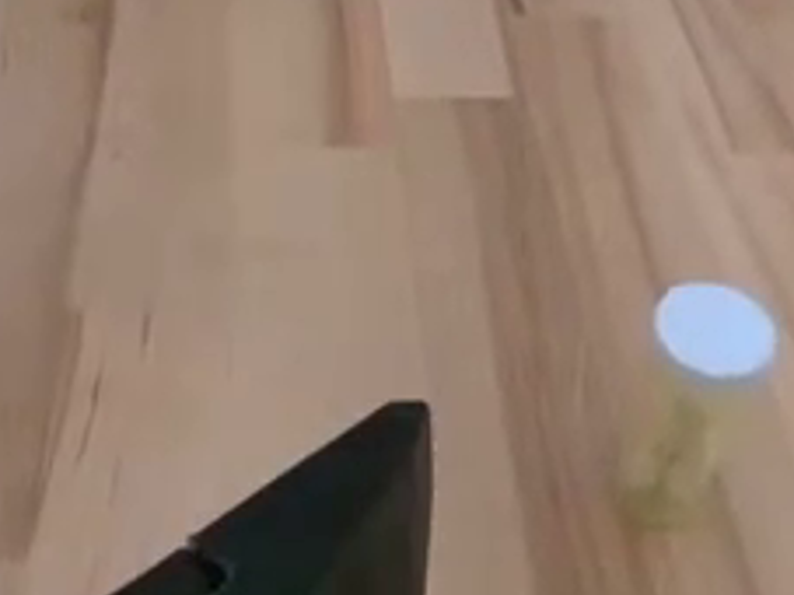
1. With the gripper opened to 6 cm, will the white cap at (x=715, y=327) fit between the fingers? True or false?
True
2. how far away is the white cap at (x=715, y=327) from the camera in this shot
Answer in cm.
24.1 cm
